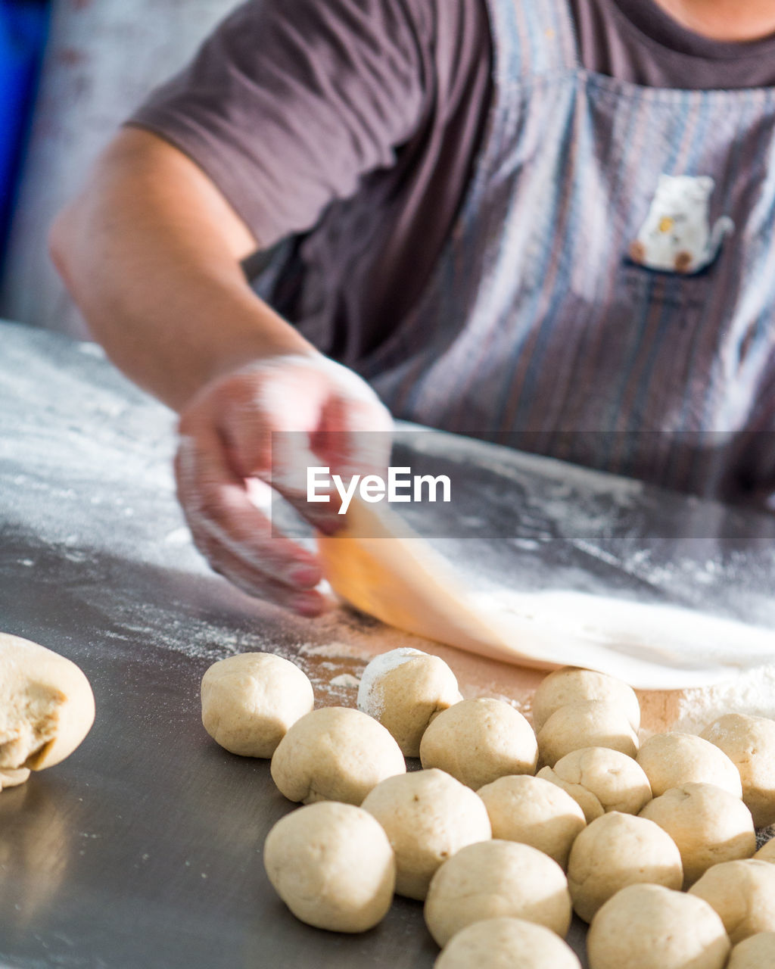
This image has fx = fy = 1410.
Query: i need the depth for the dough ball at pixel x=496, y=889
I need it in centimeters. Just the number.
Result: 52.5
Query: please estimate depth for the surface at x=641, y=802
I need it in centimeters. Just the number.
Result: 59.3
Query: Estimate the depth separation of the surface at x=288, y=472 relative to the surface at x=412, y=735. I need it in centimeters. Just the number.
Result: 14.1
